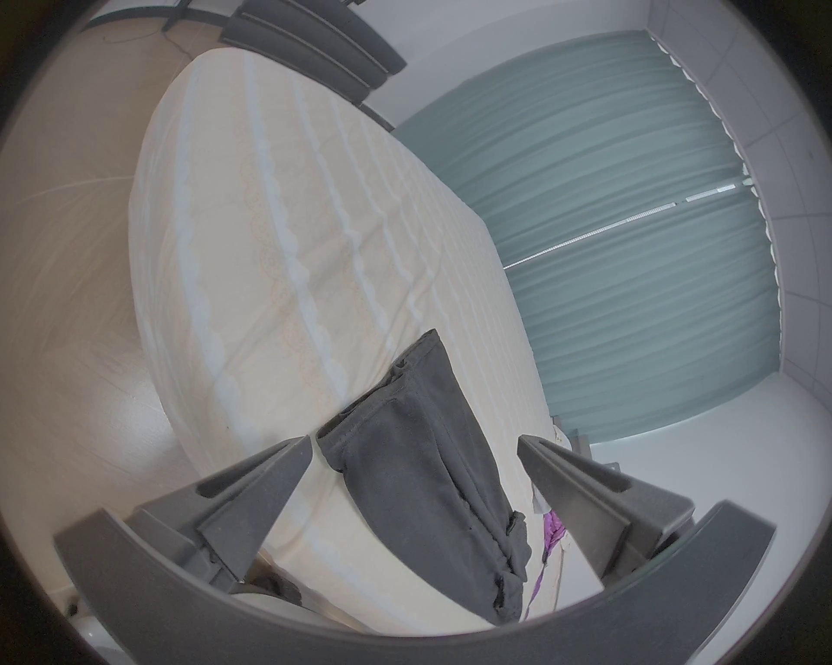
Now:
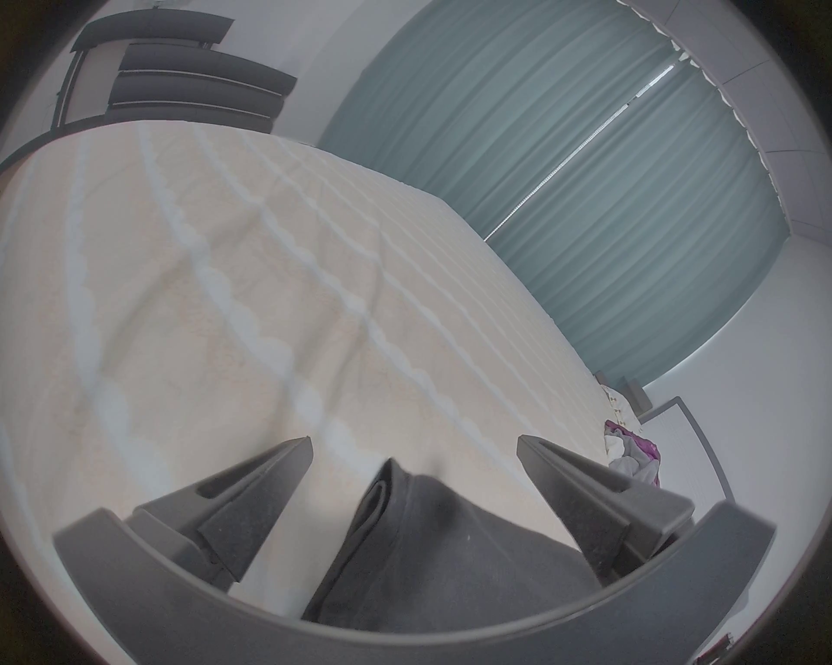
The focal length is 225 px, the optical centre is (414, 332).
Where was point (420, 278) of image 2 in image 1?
[455, 275]
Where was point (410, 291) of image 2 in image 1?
[449, 279]
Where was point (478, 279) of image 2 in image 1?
[486, 292]
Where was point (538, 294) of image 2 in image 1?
[530, 330]
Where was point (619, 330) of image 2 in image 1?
[586, 388]
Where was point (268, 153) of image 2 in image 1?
[395, 158]
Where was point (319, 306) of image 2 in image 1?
[419, 266]
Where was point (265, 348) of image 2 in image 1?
[404, 272]
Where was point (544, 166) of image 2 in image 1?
[577, 228]
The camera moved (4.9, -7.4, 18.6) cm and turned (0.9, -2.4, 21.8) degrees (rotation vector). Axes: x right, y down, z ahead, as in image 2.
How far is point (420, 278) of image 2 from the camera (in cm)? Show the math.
In image 1: (455, 275)
Lens distortion: small
Corrected for the turn = (455, 275) rotated by (-0.9, 2.4, -21.8) degrees = (441, 265)
Disparity in x = 441 − 420 = 21 px
Pixels from centre = 441 − 414 = 27 px
Depth = (focal length × move right − pixels from centre × move ahead) ÷ disparity = (225 × 4.9 − 27 × 18.6) ÷ 21 = (1102.5 − 502.2) ÷ 21 = 600.3 ÷ 21 = 28.6 cm
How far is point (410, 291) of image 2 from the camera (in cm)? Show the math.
In image 1: (449, 279)
Lens distortion: small
Corrected for the turn = (449, 279) rotated by (-0.9, 2.4, -21.8) degrees = (437, 271)
Disparity in x = 437 − 410 = 27 px
Pixels from centre = 437 − 414 = 23 px
Depth = (focal length × move right − pixels from centre × move ahead) ÷ disparity = (225 × 4.9 − 23 × 18.6) ÷ 27 = (1102.5 − 427.8) ÷ 27 = 674.7 ÷ 27 = 25.0 cm
